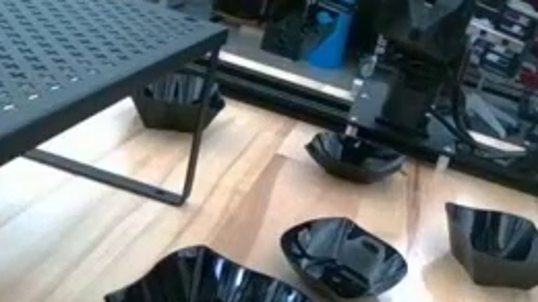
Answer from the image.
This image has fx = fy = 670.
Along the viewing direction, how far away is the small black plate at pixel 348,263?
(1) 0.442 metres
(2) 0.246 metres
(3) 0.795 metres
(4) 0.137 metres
(1) 0.442 metres
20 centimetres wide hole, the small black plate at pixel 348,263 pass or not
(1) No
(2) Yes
(2) Yes
